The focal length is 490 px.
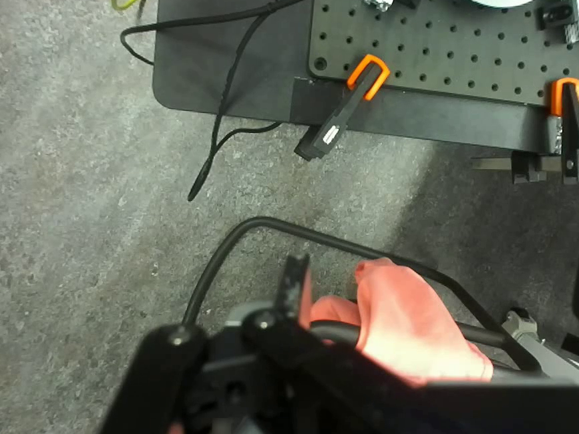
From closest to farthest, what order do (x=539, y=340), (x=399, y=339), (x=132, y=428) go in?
(x=132, y=428)
(x=399, y=339)
(x=539, y=340)

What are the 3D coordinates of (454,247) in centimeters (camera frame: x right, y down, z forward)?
(44.6, 8.2, 128.5)

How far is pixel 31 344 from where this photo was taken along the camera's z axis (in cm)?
128.5

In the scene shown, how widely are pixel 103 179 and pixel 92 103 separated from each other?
0.592 feet

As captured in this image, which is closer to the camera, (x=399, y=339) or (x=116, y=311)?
(x=399, y=339)

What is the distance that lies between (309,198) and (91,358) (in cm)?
67.9

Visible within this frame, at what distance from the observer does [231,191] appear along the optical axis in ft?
4.09

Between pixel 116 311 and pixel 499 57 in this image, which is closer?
pixel 499 57

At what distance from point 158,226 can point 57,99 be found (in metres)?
0.37

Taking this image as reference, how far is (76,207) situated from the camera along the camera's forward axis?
4.076ft

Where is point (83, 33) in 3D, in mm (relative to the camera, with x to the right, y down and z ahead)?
(-473, -426, 1190)

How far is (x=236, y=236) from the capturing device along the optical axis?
4.104ft

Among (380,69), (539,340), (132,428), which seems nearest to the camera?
(132,428)

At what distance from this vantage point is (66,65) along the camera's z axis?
47.17 inches

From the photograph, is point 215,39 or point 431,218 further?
point 431,218

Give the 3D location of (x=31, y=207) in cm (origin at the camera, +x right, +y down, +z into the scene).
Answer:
(-60.8, -2.2, 123.9)

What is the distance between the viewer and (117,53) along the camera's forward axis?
3.929ft

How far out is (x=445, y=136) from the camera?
493mm

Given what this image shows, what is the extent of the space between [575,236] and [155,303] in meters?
1.14

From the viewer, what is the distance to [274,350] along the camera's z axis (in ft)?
0.34

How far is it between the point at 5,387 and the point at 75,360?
172 millimetres

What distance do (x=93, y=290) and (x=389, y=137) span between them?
0.83 m

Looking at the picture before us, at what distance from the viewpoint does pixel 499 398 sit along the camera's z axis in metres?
0.09
